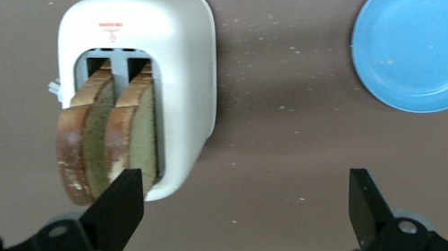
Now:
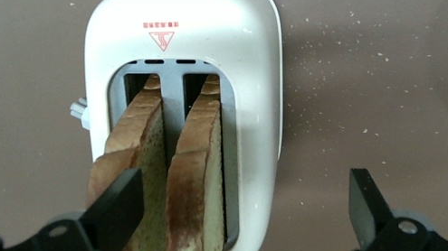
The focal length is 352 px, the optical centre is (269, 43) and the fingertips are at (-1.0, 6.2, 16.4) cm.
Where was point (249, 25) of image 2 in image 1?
[173, 27]
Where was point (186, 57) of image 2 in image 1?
[129, 47]
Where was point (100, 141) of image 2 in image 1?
[67, 101]
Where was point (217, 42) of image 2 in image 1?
[149, 38]
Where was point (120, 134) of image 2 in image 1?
[81, 95]
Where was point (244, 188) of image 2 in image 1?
[169, 137]
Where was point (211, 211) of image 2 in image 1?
[139, 146]
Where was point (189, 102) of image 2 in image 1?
[131, 77]
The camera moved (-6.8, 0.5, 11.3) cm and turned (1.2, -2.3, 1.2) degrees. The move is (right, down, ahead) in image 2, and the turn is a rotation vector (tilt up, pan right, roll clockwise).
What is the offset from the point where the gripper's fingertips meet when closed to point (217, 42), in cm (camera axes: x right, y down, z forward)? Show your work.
In image 1: (149, 38)
Lens distortion: small
Corrected for the turn = (149, 38) rotated by (-1.2, 2.3, -1.2) degrees = (165, 48)
Shift in x = 165 - 217 = -52 px
Pixels from centre = 165 - 269 = -104 px
Depth = (focal length × move right - pixels from centre × move ahead) / shift = (352 × (-6.8) - (-104) × 11.3) / (-52) = (-2393.6 - (-1175.2)) / (-52) = -1218.4 / (-52) = 23.4 cm
Right of the camera = (x - centre x) × depth / focal length = (217 - 269) × 23.4 / 352 = -3.5 cm
Down from the camera = (y - centre y) × depth / focal length = (42 - 43) × 23.4 / 352 = -0.1 cm
Offset = (right, down, depth) - fingertips = (-3.5, -0.1, 23.4) - (-1.0, 6.2, 16.4) = (-2.5, -6.3, 7.0) cm
Is that point where the fingertips would close? no
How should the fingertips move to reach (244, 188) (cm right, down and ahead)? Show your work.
In image 1: (169, 137)
Lens distortion: small
Corrected for the turn = (169, 137) rotated by (-1.2, 2.3, -1.2) degrees = (186, 146)
Shift in x = 186 - 244 = -58 px
Pixels from centre = 186 - 269 = -83 px
Depth = (focal length × move right - pixels from centre × move ahead) / shift = (352 × (-6.8) - (-83) × 11.3) / (-58) = (-2393.6 - (-937.9)) / (-58) = -1455.7 / (-58) = 25.1 cm
Right of the camera = (x - centre x) × depth / focal length = (244 - 269) × 25.1 / 352 = -1.8 cm
Down from the camera = (y - centre y) × depth / focal length = (188 - 43) × 25.1 / 352 = 10.3 cm
Offset = (right, down, depth) - fingertips = (-1.8, 10.3, 25.1) - (-1.0, 6.2, 16.4) = (-0.8, 4.1, 8.7) cm
Is that point where the fingertips would close? no
